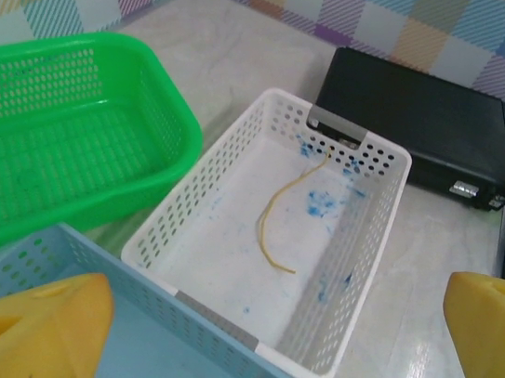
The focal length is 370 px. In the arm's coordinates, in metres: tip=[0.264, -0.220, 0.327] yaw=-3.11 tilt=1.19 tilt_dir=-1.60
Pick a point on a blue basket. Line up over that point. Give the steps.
Blue basket: at (159, 338)
Spot straight below the gripper: below the image
Gap right in the image ≈ -0.069 m
Gap up in the image ≈ 0.067 m
Image right, in the arm's axes = (cos(yaw), sin(yaw)) = (cos(-3.11), sin(-3.11)) = (-1.000, -0.032)
Image up, in the arm's axes = (-sin(yaw), cos(yaw)) = (0.032, -1.000)
Move = gap right × image right + gap up × image up = -0.069 × (-1.000, -0.032) + 0.067 × (0.032, -1.000) = (0.071, -0.065) m
New position = tip + move = (0.264, -0.220) + (0.071, -0.065) = (0.335, -0.285) m
Length of the move = √(0.071² + (-0.065)²) = 0.096 m
Lined up before the move (within 0.02 m)? 0.096 ≥ 0.02, so no
